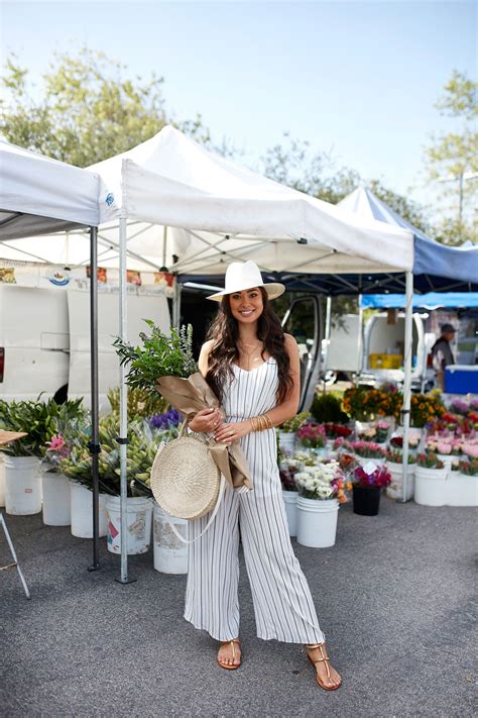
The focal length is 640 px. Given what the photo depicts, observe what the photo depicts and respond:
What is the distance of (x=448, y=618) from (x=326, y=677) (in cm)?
109

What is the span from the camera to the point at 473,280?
265 inches

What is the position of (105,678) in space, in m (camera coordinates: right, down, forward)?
(-0.59, 1.41, 2.83)

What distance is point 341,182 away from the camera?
15.8 m

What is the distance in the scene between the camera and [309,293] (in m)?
10.5

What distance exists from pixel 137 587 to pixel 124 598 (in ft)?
0.56

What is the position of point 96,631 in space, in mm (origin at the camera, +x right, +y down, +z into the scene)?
(-731, 1394, 3271)

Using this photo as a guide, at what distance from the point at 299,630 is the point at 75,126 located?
17044 mm

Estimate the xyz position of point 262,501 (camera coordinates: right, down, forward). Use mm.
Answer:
(107, 644, 2895)

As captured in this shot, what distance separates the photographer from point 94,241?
398cm

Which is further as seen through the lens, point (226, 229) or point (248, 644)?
point (226, 229)

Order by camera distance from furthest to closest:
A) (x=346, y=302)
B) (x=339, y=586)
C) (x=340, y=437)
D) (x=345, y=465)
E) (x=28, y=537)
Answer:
(x=346, y=302) → (x=340, y=437) → (x=345, y=465) → (x=28, y=537) → (x=339, y=586)

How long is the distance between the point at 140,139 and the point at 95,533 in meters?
14.8

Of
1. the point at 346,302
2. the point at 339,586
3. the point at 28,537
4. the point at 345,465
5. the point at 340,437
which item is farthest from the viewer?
the point at 346,302

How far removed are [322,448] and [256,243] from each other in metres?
2.20

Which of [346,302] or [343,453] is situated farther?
[346,302]

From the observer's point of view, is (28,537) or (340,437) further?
(340,437)

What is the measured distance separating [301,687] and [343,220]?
3.34 metres

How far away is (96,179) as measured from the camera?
12.6 ft

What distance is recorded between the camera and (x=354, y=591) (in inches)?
154

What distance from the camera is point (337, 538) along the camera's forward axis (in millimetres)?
4941

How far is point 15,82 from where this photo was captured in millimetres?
17828

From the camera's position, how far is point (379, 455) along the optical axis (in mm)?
6238
